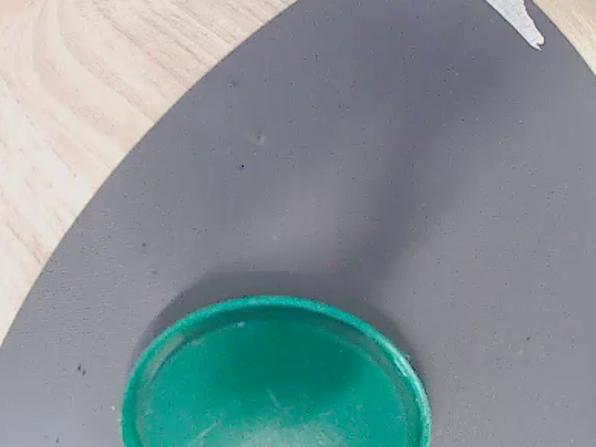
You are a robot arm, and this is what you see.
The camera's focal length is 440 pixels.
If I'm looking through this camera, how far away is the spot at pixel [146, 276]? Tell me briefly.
10.6 cm from the camera.
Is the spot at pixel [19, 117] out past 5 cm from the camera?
yes
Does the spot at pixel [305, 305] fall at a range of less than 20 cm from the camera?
yes
